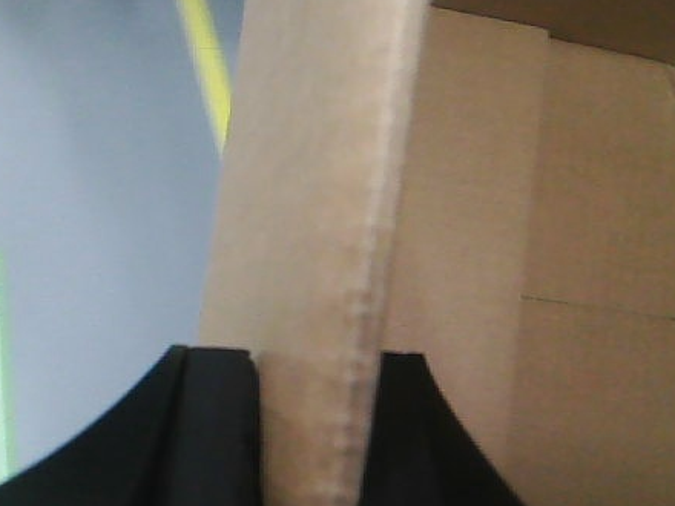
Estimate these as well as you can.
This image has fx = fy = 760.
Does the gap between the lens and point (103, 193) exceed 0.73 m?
Yes.

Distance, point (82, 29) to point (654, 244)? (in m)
Approx. 1.167 m.

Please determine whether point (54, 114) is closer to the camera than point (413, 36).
No.

